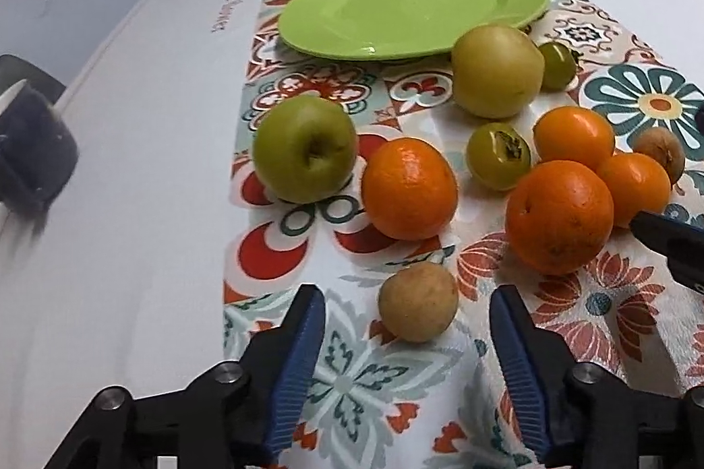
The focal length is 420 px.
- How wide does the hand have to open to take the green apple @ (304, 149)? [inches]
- 1.9 in
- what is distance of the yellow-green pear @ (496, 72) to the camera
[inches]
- 7.3 in
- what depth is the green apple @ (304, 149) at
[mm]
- 168 mm
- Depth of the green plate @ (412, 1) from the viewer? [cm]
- 32.4 cm
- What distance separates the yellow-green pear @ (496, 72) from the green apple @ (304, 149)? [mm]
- 94 mm
